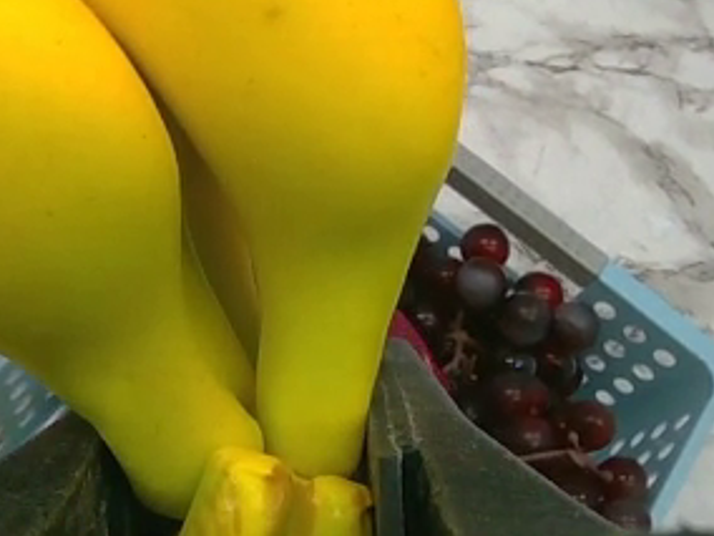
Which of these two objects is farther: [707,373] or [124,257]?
[707,373]

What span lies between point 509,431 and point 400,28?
28.1cm

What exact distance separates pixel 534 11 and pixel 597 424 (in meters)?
0.280

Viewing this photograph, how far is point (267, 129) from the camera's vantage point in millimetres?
91

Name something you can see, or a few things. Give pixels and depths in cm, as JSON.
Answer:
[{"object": "blue basket", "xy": [664, 351], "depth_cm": 39.3}, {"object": "grapes", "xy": [514, 330], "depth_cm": 38.4}]

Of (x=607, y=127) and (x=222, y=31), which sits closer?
(x=222, y=31)

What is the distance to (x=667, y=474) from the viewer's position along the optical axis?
0.362 meters

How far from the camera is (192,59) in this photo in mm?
87

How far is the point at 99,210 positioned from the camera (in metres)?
0.083

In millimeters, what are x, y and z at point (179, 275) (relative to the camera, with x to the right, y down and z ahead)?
(-18, 1, 98)

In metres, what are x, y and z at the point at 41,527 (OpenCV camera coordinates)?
(-0.025, 0.020, 0.078)

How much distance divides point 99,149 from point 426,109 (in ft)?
0.101

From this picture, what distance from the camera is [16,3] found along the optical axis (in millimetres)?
78

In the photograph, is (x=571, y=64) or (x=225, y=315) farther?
(x=571, y=64)

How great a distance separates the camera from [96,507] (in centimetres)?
8.7

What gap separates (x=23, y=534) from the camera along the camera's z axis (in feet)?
0.249

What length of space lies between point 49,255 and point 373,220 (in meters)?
0.033

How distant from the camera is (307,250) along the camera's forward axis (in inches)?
3.96
